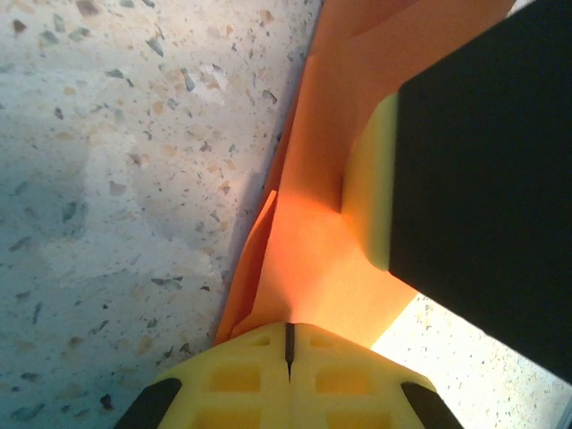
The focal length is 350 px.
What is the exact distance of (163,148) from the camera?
7.3 cm

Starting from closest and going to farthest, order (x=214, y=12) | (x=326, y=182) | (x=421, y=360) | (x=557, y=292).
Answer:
(x=557, y=292) → (x=214, y=12) → (x=326, y=182) → (x=421, y=360)

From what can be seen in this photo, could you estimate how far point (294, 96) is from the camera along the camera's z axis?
93 mm

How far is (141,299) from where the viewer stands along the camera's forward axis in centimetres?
7.2

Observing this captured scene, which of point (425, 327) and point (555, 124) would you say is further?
point (425, 327)

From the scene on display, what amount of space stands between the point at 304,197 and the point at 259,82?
0.03m

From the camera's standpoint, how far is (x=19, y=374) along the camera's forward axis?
0.06 m

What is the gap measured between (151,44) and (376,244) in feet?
0.20

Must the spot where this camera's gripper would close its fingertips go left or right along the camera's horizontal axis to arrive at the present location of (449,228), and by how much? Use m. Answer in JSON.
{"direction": "right", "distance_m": 0.027}

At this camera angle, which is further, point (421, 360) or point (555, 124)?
point (421, 360)

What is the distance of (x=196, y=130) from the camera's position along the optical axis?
77 millimetres

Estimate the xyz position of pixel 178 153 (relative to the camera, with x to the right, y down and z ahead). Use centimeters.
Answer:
(-2.3, -1.3, 7.5)

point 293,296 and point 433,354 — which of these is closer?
point 293,296

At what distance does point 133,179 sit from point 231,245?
27 millimetres

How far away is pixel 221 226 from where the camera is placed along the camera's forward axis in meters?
0.08

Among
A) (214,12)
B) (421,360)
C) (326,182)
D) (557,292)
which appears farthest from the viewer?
(421,360)

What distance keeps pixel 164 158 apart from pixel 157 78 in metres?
0.02

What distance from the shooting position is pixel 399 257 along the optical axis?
67mm

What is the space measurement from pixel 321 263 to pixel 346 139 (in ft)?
0.12

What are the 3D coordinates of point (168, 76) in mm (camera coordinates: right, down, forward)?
(-24, -29, 72)

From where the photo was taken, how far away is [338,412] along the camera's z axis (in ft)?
0.18

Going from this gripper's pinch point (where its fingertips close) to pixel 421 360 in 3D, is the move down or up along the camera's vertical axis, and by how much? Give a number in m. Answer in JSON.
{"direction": "down", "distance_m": 0.028}

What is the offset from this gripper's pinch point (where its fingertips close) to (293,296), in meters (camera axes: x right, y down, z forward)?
(0.001, -0.012, 0.003)

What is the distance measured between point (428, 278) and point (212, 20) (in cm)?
7.1

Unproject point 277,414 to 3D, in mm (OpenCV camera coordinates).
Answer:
(-1, 31, 54)

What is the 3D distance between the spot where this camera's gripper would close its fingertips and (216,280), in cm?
2.8

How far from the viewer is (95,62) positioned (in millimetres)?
64
